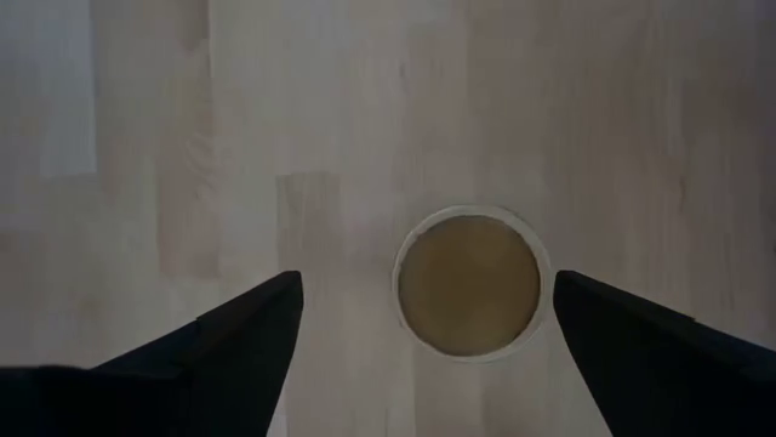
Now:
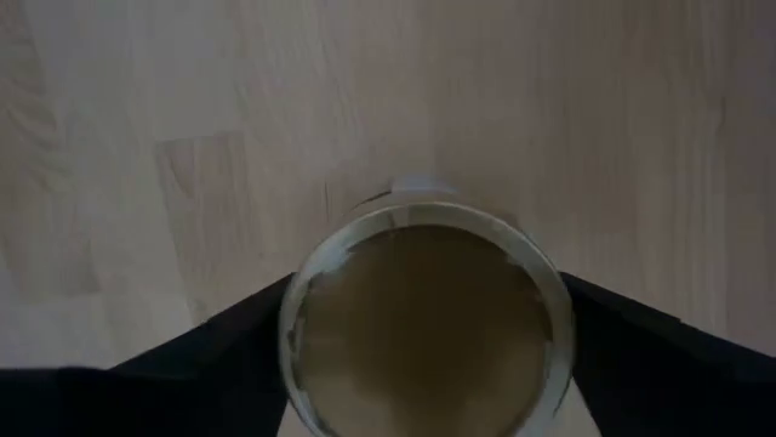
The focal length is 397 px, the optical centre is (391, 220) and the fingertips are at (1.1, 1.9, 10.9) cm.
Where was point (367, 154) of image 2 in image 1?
[425, 198]
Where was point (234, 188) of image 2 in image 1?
[328, 213]
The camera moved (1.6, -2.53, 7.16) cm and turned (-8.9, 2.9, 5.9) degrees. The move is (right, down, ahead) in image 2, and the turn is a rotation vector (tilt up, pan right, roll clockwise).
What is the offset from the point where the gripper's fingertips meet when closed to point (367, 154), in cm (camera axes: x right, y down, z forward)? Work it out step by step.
Match in image 1: (425, 198)
Lens distortion: small
Corrected for the turn = (425, 198) rotated by (8.9, -2.9, -5.9) degrees = (400, 133)
Disparity in x = 400 − 367 = 33 px
Pixels from centre = 400 − 391 = 9 px
Depth = (focal length × move right − pixels from centre × move ahead) / disparity = (397 × 1.6 − 9 × 7.16) / 33 = (635.2 − 64.44) / 33 = 570.76 / 33 = 17.3 cm
Right of the camera = (x − centre x) × depth / focal length = (367 − 391) × 17.3 / 397 = -1.0 cm
Down from the camera = (y − centre y) × depth / focal length = (154 − 220) × 17.3 / 397 = -2.9 cm
From the fingertips = (right, down, depth) − fingertips = (-1.0, -2.9, 17.3) − (1.1, 1.9, 10.9) = (-2.1, -4.8, 6.4) cm
Between the fingers? no
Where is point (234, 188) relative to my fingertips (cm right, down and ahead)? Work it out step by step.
Match in image 1: (328, 213)
Lens distortion: small
Corrected for the turn = (328, 213) rotated by (8.9, -2.9, -5.9) degrees = (303, 158)
Disparity in x = 303 − 234 = 69 px
Pixels from centre = 303 − 391 = -88 px
Depth = (focal length × move right − pixels from centre × move ahead) / disparity = (397 × 1.6 − (-88) × 7.16) / 69 = (635.2 − (-630.08)) / 69 = 1265.28 / 69 = 18.3 cm
Right of the camera = (x − centre x) × depth / focal length = (234 − 391) × 18.3 / 397 = -7.2 cm
Down from the camera = (y − centre y) × depth / focal length = (188 − 220) × 18.3 / 397 = -1.5 cm
From the fingertips = (right, down, depth) − fingertips = (-7.2, -1.5, 18.3) − (1.1, 1.9, 10.9) = (-8.3, -3.4, 7.4) cm
Between the fingers? no
